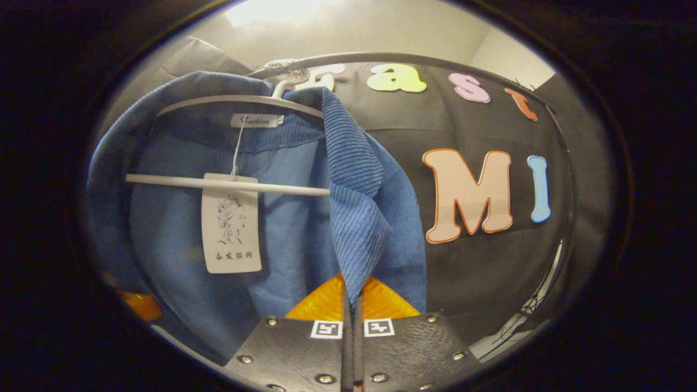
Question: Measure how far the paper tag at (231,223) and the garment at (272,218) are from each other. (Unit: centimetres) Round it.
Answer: 4 cm

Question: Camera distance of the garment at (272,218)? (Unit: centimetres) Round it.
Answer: 14 cm

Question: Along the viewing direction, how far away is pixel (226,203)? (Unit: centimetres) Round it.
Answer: 11 cm

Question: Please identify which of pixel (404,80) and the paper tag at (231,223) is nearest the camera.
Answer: The paper tag at (231,223)

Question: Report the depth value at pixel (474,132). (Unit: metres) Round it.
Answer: 0.45 m

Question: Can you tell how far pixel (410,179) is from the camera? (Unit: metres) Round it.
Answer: 0.47 m

